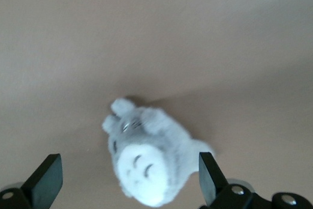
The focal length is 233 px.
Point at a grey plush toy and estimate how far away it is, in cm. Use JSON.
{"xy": [145, 158], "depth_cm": 21.0}
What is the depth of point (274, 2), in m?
0.24
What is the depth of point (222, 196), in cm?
10.0
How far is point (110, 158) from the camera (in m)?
0.27
